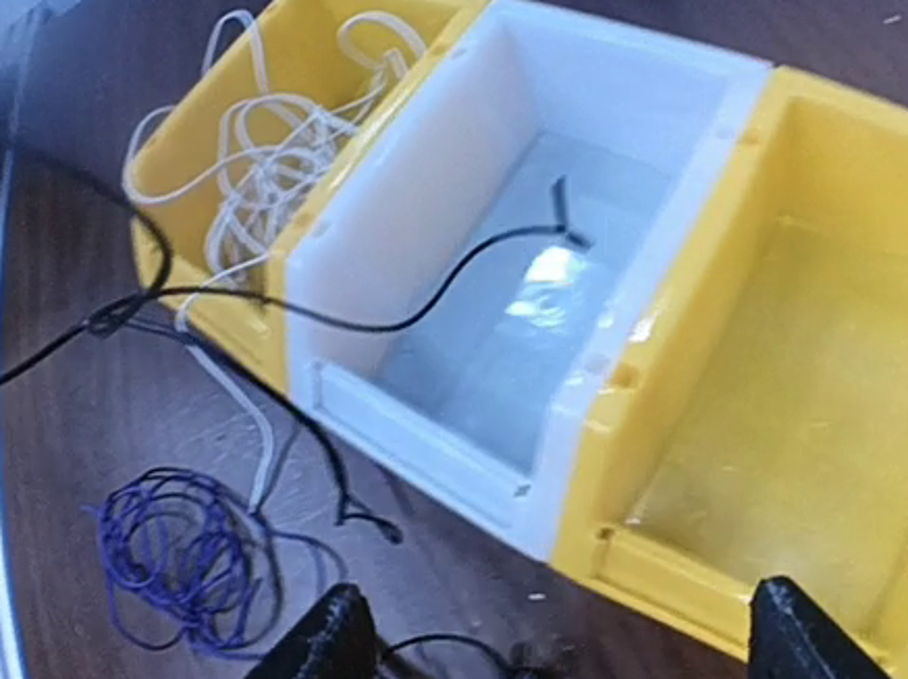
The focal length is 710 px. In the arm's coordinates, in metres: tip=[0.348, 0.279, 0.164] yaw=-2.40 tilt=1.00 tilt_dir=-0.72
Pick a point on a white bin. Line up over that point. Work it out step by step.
White bin: at (416, 198)
Where the gripper would land: (644, 637)
Offset right in the image ≈ -0.073 m
Offset up in the image ≈ 0.159 m
Image right, in the arm's axes = (cos(yaw), sin(yaw)) = (cos(-2.40), sin(-2.40)) = (-0.737, -0.675)
Image up, in the arm's axes = (-sin(yaw), cos(yaw)) = (0.675, -0.737)
Move = offset right · image right + offset up · image up = -0.073 · (-0.737, -0.675) + 0.159 · (0.675, -0.737) = (0.161, -0.068) m
Goal = tip + move = (0.348, 0.279) + (0.161, -0.068) = (0.509, 0.211) m
Length of the move = √(0.161² + (-0.068)²) = 0.175 m
Lined up already (within 0.02 m)? 0.175 ≥ 0.02, so no
